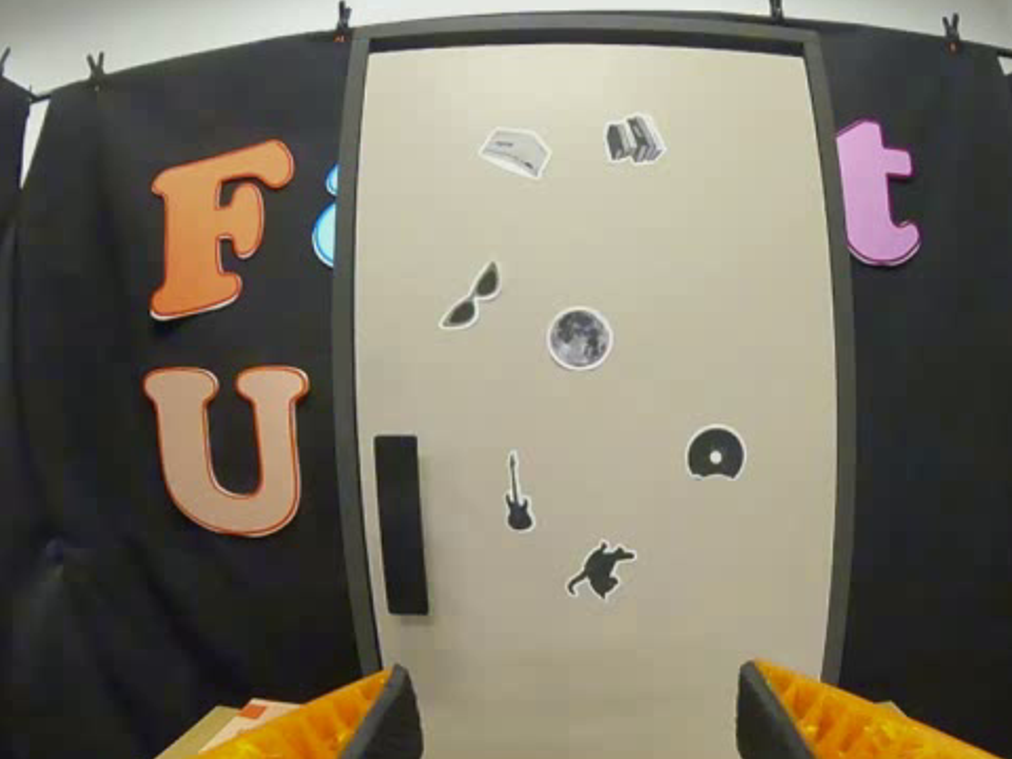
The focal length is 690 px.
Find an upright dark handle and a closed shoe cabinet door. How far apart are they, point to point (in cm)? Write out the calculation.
Upright dark handle: at (401, 523), depth ~ 46.6 cm
Closed shoe cabinet door: at (601, 448), depth ~ 47.8 cm
Gap across the image ~ 15.3 cm
Depth gap = 47.8 - 46.6 = 1.2 cm
Total distance = sqrt(gap across the image**2 + depth gap**2) = sqrt(15.3**2 + 1.2**2) = 15.3 cm
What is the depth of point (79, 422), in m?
1.011
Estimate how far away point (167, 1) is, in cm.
106.1
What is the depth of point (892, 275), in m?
1.121
